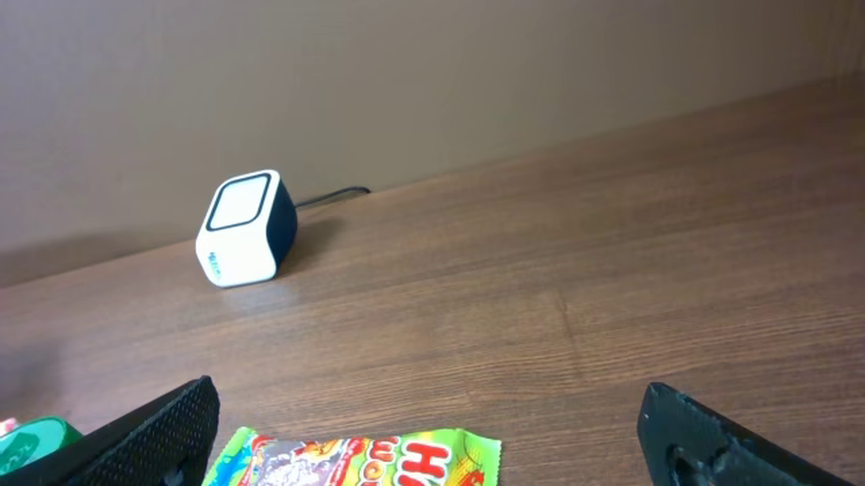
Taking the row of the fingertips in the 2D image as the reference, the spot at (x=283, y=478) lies below it.
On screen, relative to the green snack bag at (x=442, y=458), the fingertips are higher.
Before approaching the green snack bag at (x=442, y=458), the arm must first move 7 millimeters to the right and 133 millimeters down.
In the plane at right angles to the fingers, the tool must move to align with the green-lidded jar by 212 millimeters to the left and 126 millimeters down.
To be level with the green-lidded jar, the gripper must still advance 102 millimeters.
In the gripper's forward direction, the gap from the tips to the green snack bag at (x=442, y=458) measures 94 millimeters.
